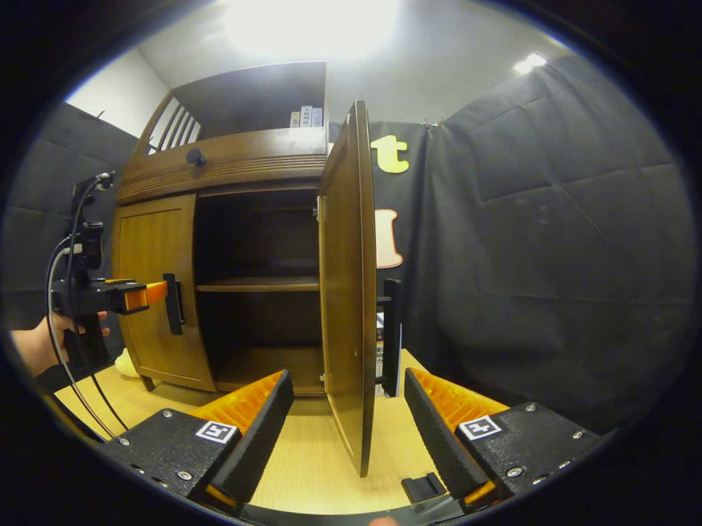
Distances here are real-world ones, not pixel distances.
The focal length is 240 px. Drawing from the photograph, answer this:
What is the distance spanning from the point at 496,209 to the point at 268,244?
818 mm

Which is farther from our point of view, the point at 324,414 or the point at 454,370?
the point at 454,370

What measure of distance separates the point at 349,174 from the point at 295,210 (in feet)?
1.97

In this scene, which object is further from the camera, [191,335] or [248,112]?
[248,112]

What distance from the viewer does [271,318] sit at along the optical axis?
2.529 ft

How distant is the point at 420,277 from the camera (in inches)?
43.74

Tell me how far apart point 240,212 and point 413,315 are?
36.11 inches

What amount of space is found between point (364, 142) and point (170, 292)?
0.43 meters

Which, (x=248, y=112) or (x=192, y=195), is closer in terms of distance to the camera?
(x=192, y=195)

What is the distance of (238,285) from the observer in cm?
42.2

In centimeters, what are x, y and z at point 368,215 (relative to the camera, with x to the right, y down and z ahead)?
(1.2, -3.8, 16.2)

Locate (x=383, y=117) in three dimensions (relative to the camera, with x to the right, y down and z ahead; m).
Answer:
(0.219, -1.091, 1.256)

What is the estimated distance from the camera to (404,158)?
3.885ft

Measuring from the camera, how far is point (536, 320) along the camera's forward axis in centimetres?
51.7

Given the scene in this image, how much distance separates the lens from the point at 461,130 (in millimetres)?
893

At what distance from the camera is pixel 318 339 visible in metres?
0.80

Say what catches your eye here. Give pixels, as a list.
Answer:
- pale wood floor (316, 467)

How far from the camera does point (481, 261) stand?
764mm
